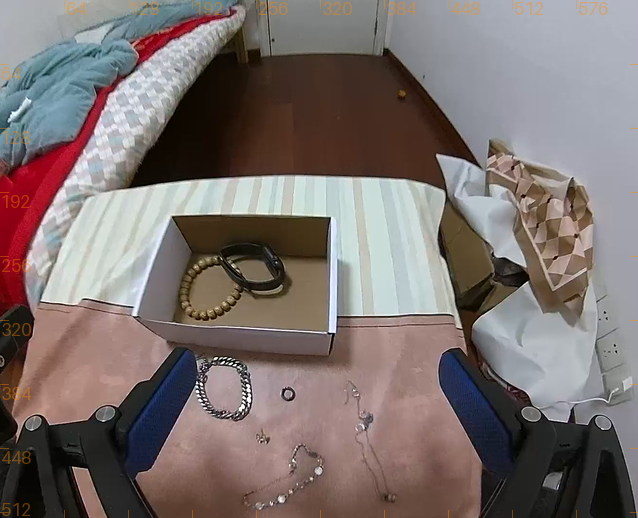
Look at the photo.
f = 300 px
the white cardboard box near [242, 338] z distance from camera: 0.245 m
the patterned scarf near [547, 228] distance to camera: 0.579 m
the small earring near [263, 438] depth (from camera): 0.237 m
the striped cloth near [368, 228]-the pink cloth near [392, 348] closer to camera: the pink cloth
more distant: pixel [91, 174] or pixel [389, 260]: pixel [91, 174]
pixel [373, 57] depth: 1.858 m
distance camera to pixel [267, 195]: 0.402 m
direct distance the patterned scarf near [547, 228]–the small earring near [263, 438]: 0.749 m
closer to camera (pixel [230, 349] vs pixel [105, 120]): pixel [230, 349]
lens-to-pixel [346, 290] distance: 0.324 m
